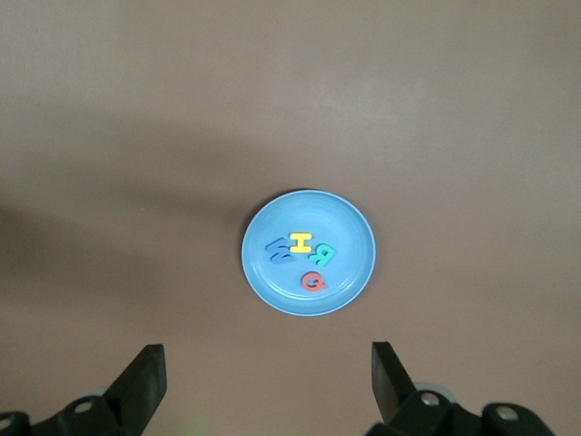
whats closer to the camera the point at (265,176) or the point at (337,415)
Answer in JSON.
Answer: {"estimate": "point at (265,176)"}
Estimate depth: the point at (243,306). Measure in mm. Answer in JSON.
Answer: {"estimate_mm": 564}
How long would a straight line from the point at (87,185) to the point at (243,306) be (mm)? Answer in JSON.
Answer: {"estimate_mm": 297}
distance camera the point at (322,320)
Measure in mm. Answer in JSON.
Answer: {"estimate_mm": 570}
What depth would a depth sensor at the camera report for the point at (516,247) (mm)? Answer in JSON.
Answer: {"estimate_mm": 539}
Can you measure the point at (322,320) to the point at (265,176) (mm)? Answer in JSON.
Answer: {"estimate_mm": 249}
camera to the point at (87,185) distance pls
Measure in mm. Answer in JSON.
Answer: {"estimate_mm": 514}
